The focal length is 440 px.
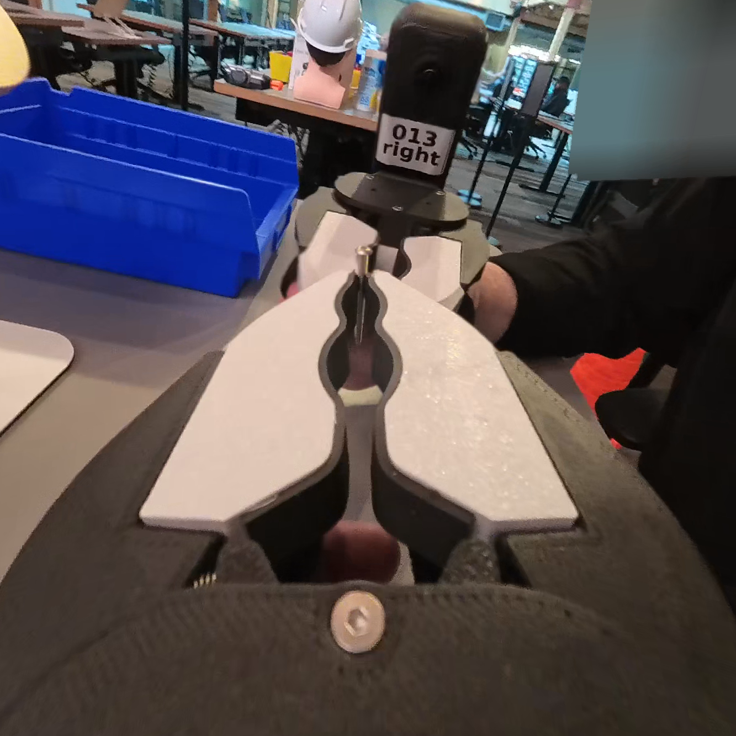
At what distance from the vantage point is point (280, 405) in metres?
0.082

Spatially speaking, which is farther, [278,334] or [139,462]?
[278,334]

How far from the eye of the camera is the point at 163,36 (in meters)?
3.165

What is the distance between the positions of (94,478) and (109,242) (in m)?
0.348

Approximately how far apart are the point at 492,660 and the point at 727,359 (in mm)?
346

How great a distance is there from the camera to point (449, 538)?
70 millimetres

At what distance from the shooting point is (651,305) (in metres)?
0.371

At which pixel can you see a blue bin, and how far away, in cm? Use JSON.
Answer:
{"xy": [90, 195], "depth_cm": 32.0}

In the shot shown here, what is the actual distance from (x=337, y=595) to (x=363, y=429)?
0.820ft

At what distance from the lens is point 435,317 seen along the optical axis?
0.104 m

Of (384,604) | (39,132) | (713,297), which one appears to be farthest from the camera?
(39,132)

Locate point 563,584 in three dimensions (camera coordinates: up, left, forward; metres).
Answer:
(-0.027, -0.025, 0.061)

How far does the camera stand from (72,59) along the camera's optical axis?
2.391 meters

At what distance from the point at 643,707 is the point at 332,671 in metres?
0.030

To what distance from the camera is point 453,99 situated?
20.2 cm

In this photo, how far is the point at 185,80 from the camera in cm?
336.9

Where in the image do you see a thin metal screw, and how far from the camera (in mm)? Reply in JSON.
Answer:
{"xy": [363, 259], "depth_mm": 130}

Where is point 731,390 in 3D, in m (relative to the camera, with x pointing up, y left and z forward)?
(-0.012, -0.239, 0.301)

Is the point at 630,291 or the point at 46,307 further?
the point at 630,291
